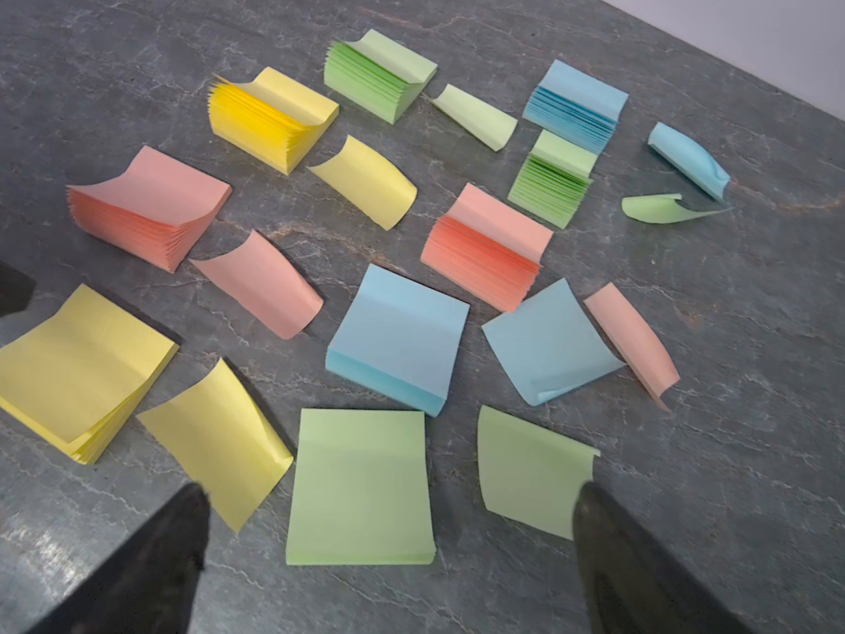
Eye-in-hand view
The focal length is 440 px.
Input: How far ahead, along the approach direction, is the light green page @ (359,519) from the gripper fingers, in cm? Roughly is fine.
Output: Approximately 10 cm.
Input: What's the planar correction from the current tool axis to the light green page @ (359,519), in cm? Roughly is fine.
Output: 2 cm left, 14 cm down.
